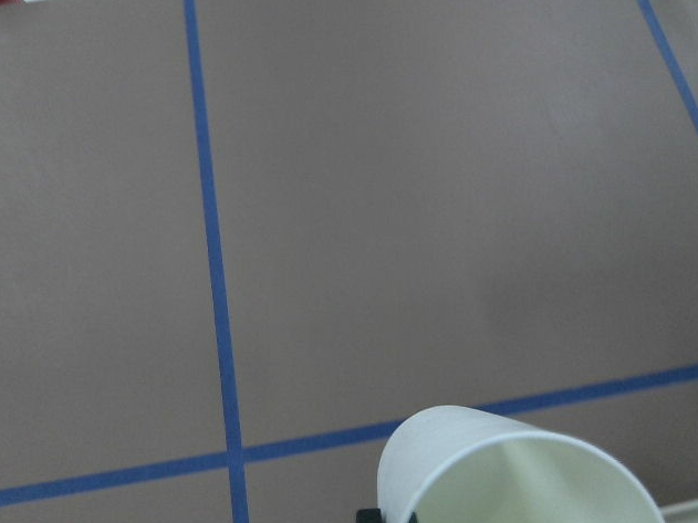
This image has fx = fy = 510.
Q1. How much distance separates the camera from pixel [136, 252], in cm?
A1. approx. 37.9cm

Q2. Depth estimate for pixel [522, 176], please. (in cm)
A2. approx. 40.4cm

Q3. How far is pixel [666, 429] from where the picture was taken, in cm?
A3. approx. 34.4cm

